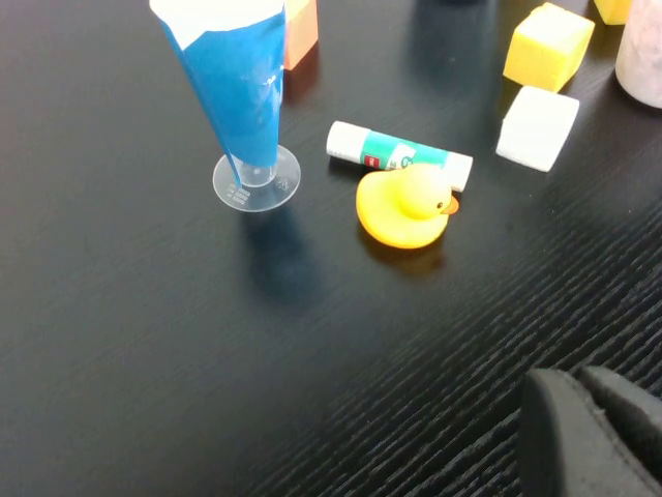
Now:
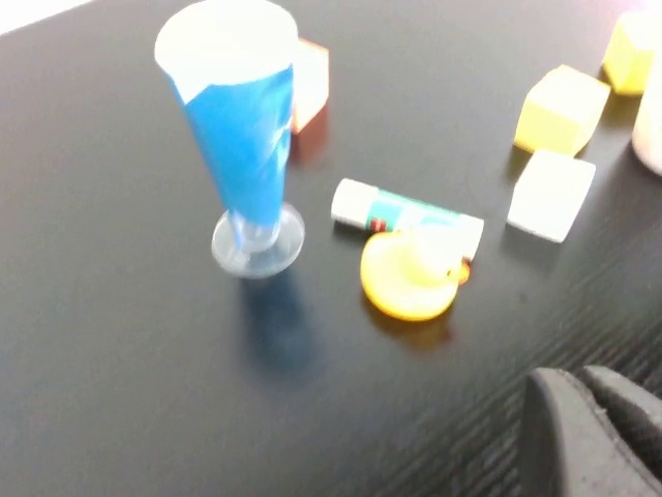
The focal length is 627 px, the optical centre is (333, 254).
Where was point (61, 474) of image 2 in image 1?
[88, 397]
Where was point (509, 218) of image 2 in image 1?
[498, 150]
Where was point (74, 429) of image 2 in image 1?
[97, 357]
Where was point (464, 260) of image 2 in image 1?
[454, 192]
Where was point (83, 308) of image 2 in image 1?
[97, 248]
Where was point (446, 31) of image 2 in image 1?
out of view
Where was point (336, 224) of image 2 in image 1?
[332, 159]
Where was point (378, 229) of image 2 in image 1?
[372, 164]
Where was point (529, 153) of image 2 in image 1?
[516, 88]
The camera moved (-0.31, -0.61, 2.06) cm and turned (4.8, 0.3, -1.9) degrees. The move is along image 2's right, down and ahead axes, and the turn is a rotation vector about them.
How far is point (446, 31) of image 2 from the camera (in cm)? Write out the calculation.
In image 1: out of view, so can't triangulate
Depth ≈ 49.3 cm
